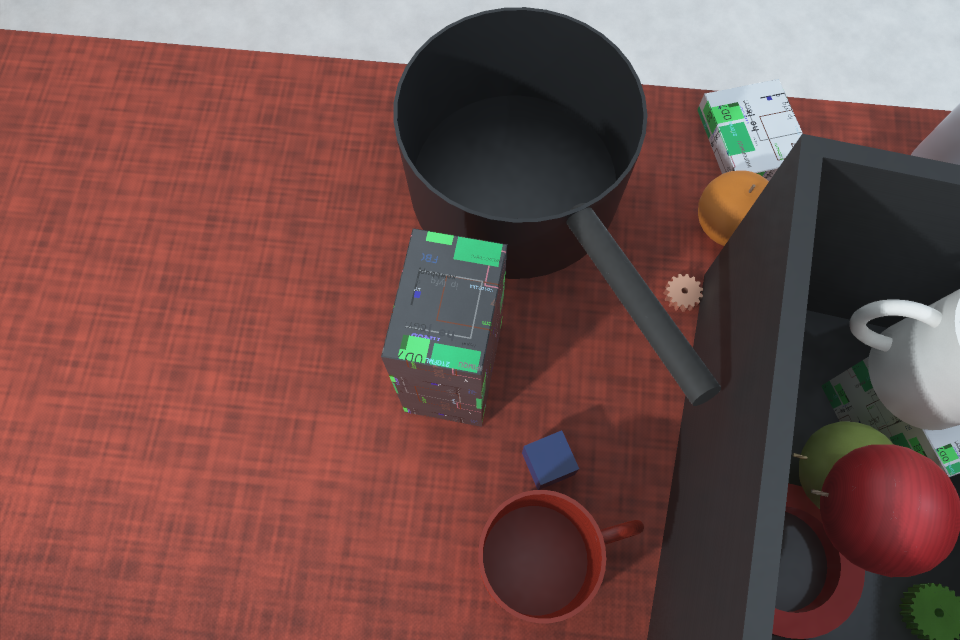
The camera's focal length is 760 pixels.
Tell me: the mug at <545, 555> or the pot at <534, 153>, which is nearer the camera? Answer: The mug
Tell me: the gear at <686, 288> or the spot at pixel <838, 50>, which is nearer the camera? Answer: The gear at <686, 288>
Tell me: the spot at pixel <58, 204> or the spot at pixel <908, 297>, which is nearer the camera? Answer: The spot at pixel <908, 297>
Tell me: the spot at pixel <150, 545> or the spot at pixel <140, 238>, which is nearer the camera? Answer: The spot at pixel <150, 545>
